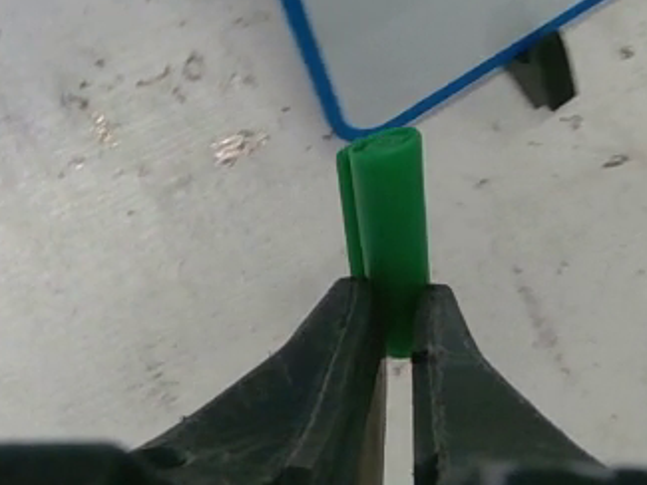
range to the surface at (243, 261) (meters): 0.318
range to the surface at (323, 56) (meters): 0.260
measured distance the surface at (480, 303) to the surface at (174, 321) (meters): 0.113
